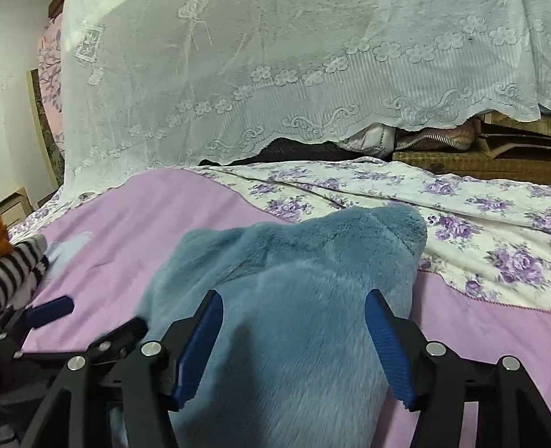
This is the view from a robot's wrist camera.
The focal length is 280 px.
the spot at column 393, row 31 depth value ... 37.4 centimeters
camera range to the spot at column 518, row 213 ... 22.2 centimeters
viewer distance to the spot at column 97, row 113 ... 74.9 centimeters
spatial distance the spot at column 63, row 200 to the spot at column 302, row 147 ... 89.5 centimeters
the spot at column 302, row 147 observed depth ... 59.4 centimeters
